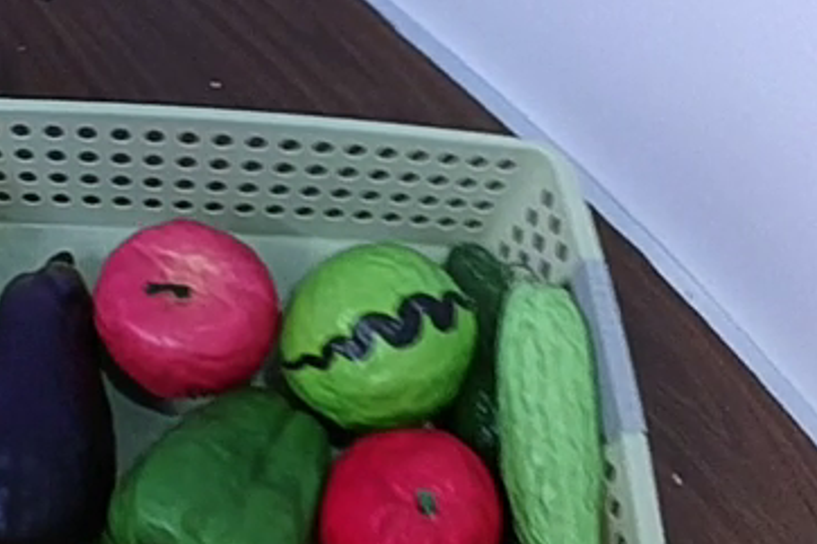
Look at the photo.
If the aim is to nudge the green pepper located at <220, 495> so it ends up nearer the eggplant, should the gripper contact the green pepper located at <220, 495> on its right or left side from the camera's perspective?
Right
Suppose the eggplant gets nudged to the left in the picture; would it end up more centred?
No
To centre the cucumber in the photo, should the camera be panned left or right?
Right
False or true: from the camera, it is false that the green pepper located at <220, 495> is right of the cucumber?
True
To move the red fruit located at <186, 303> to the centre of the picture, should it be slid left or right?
Right
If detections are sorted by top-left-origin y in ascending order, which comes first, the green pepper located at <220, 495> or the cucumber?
The cucumber
